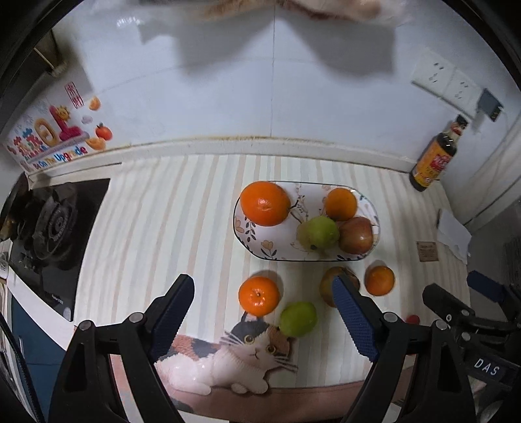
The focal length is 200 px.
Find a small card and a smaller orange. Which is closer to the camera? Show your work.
Small card: pixel (427, 250), depth ≈ 33.7 cm
Smaller orange: pixel (259, 297), depth ≈ 26.7 cm
Depths: 26.7 < 33.7
Answer: smaller orange
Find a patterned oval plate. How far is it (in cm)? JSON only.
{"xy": [268, 243], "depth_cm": 34.3}
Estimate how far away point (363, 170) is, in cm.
43.0
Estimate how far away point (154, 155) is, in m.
0.444
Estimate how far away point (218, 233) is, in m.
0.360
